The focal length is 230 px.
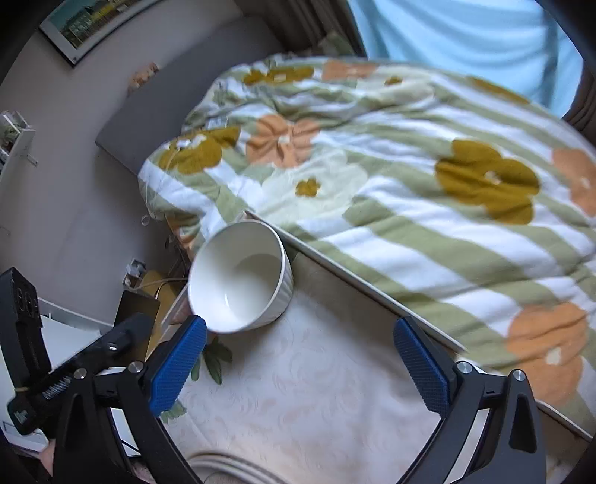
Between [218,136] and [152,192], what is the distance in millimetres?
281

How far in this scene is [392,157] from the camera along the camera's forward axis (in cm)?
46.1

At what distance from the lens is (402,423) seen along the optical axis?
139 mm

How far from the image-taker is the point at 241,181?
619mm

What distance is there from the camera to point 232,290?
0.833ft

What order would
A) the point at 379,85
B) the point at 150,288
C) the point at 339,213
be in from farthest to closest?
the point at 150,288
the point at 379,85
the point at 339,213

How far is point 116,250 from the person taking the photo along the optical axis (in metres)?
0.874

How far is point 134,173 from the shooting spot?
2.386ft

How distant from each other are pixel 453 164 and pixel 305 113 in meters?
0.465

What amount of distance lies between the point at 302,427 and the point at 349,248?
304 millimetres

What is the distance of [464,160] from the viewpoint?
1.250 feet

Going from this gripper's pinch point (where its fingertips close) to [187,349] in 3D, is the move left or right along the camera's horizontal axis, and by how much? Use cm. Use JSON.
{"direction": "left", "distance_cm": 5.0}

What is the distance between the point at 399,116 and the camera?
504 millimetres

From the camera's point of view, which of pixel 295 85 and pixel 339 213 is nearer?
pixel 339 213

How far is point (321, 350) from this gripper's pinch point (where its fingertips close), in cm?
8.5

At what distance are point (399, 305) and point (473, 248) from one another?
0.281 m

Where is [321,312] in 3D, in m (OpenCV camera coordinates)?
(0.022, 0.056, 0.207)

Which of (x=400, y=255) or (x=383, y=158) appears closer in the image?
(x=400, y=255)

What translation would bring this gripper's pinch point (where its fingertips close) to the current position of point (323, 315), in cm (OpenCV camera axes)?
(2.3, 2.2, 7.6)

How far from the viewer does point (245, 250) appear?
0.249 metres

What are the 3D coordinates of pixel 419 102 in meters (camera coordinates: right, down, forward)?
(0.354, -0.438, 0.487)

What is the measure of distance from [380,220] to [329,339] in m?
0.294

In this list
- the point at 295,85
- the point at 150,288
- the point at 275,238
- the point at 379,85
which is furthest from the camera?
the point at 150,288

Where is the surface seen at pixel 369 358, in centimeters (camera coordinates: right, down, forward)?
(6.1, 9.1, 17.4)

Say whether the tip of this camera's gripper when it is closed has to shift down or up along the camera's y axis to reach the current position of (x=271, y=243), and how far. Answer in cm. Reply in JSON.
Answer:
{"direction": "up", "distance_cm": 4.5}

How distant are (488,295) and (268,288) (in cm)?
35.2

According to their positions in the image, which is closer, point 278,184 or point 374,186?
point 374,186
